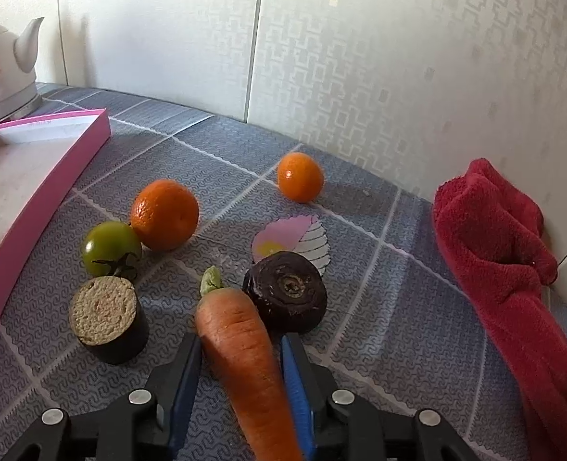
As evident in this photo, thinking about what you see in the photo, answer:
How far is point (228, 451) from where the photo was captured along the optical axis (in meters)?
0.097

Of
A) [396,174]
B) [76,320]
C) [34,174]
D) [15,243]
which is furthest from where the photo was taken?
[396,174]

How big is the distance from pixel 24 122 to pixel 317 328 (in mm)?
357

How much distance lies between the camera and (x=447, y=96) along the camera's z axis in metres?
0.208

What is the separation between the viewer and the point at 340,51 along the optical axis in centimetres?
22.8

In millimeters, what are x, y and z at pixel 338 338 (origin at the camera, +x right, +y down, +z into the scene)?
(30, 56, 149)

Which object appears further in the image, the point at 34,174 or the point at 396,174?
the point at 396,174

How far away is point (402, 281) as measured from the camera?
0.184 meters

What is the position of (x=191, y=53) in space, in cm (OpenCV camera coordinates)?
(-9.6, -20.7, 28.4)

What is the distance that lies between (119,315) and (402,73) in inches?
10.55

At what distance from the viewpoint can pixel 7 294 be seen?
11.5 cm

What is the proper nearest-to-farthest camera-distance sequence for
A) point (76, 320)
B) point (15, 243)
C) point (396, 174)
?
point (76, 320) → point (15, 243) → point (396, 174)

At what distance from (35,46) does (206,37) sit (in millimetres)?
268

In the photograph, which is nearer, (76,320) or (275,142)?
(76,320)

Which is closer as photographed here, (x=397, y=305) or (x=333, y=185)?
(x=397, y=305)

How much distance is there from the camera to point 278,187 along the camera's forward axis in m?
0.230

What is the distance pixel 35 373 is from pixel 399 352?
196mm

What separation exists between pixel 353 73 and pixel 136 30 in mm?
276

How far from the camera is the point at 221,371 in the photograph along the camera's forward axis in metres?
0.106

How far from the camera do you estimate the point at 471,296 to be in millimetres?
161

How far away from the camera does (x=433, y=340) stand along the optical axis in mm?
159

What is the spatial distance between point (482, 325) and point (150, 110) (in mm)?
388

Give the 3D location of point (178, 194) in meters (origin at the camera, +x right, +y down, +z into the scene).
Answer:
(-0.057, -0.021, 0.153)
